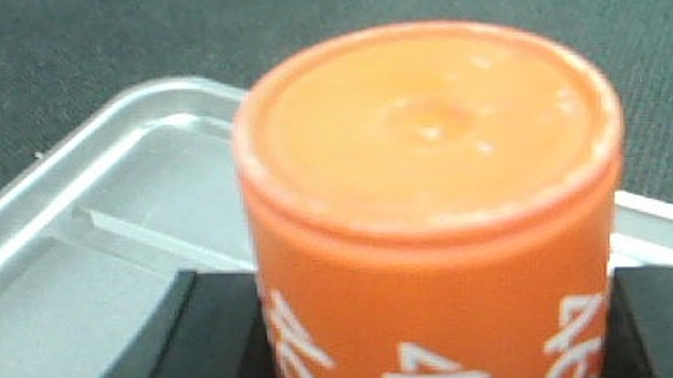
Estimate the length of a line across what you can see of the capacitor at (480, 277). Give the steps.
Real size ≈ 3.6 cm
Edge pixels: (256, 277), (608, 277)
Apparent size = 608 − 256 = 352 px
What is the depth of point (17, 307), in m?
0.175
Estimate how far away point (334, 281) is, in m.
0.078
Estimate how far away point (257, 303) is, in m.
0.100
